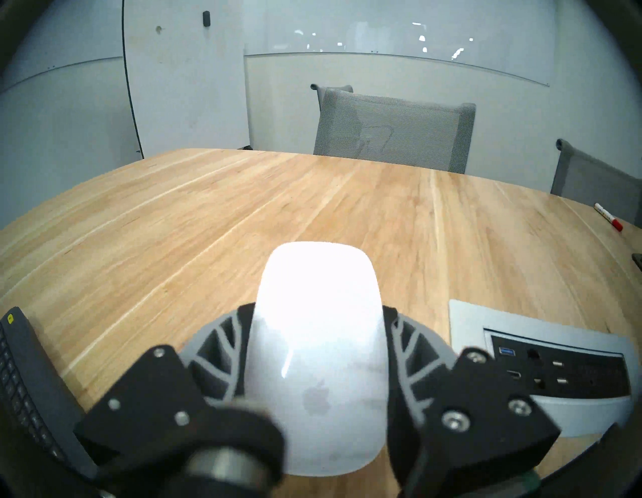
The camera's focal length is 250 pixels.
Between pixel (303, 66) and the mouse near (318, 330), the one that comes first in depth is the mouse near (318, 330).
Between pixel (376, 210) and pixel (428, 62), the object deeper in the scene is pixel (428, 62).
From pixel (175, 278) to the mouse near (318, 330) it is 20.5 centimetres.
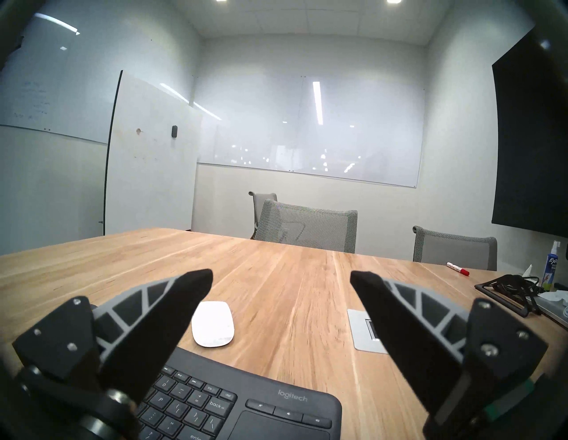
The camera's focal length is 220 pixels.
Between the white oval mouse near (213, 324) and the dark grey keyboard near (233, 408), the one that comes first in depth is the dark grey keyboard.
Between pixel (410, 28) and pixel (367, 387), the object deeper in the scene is pixel (410, 28).
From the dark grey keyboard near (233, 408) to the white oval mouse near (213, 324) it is 13.8 centimetres.
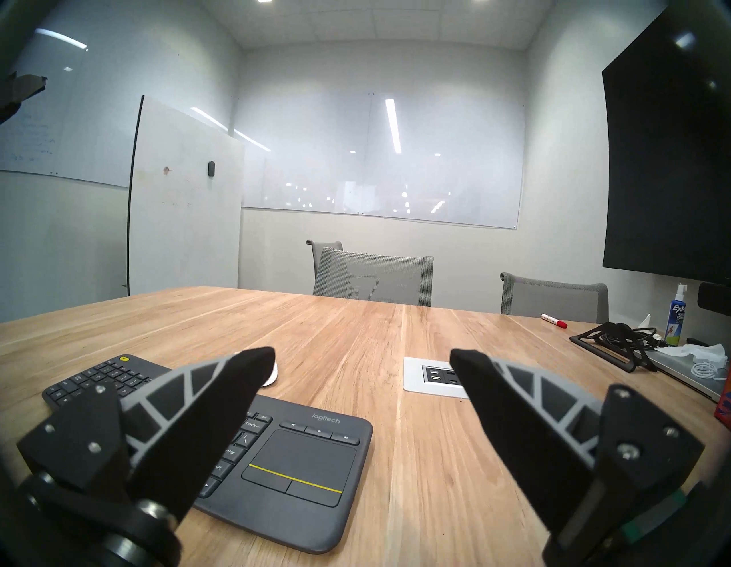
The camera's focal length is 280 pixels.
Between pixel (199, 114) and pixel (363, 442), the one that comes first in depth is pixel (363, 442).
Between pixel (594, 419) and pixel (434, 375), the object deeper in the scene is pixel (434, 375).
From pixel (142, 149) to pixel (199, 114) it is 105.5 centimetres.
